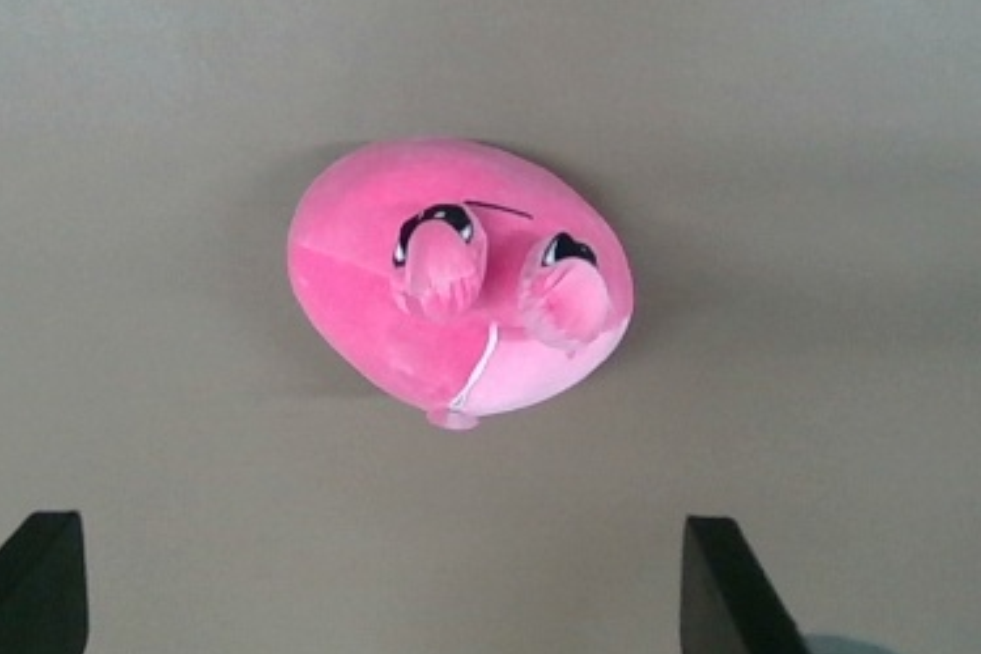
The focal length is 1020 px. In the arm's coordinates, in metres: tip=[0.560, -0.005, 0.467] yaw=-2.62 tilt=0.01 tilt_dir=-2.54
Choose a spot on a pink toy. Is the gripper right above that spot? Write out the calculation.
Pink toy: pixel (453, 268)
Spot straight below the gripper: (417, 273)
Error right in the picture ≈ 0.017 m
Error up in the picture ≈ 0.002 m
Picture right, in the arm's axes = (cos(yaw), sin(yaw)) = (cos(-2.62), sin(-2.62)) = (-0.867, -0.498)
Picture up, in the arm's axes = (-sin(yaw), cos(yaw)) = (0.498, -0.867)
Move = error right × picture right + error up × picture up = 0.017 × (-0.867, -0.498) + 0.002 × (0.498, -0.867) = (-0.014, -0.010) m
Goal = tip + move = (0.560, -0.005) + (-0.014, -0.010) = (0.546, -0.015) m
Distance to move = √((-0.014)² + (-0.010)²) = 0.017 m
Lined up (within 0.02 m)? 0.017 < 0.02, so yes
